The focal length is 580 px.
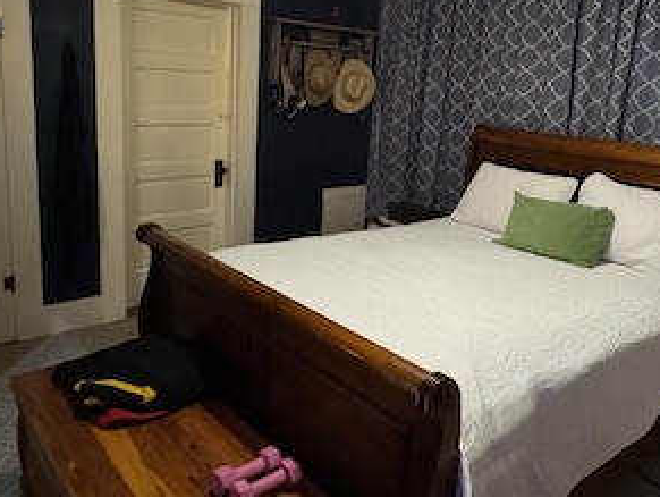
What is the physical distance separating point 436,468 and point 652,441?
1337mm

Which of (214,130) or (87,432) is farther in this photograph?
(214,130)

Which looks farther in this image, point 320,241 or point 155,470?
point 320,241

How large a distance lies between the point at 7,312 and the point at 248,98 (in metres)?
1.72

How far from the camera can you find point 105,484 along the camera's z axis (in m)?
1.43

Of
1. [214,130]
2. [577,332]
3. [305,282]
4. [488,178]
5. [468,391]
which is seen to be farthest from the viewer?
[214,130]

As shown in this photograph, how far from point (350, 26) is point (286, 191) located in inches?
48.0

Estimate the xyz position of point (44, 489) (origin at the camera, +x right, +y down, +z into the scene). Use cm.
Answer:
(-79, 65, 175)

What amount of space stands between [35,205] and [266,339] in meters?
1.88

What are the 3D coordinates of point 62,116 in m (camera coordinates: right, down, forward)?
(-1.32, -0.68, 2.91)

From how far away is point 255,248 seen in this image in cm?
242

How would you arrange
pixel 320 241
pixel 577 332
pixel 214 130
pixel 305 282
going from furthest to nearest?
pixel 214 130 → pixel 320 241 → pixel 305 282 → pixel 577 332

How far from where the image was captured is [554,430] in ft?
4.92

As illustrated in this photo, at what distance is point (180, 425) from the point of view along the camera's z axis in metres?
1.66

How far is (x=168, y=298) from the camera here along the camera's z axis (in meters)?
2.23

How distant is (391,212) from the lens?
3.69 metres

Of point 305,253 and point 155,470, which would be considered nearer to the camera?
point 155,470

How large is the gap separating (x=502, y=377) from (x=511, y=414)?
0.31 feet

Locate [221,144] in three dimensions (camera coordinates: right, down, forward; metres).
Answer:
(-0.67, -0.68, 3.63)

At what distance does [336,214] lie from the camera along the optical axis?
13.6 ft

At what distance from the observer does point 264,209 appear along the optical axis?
384 centimetres

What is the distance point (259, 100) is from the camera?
355 centimetres

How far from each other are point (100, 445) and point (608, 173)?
96.1 inches
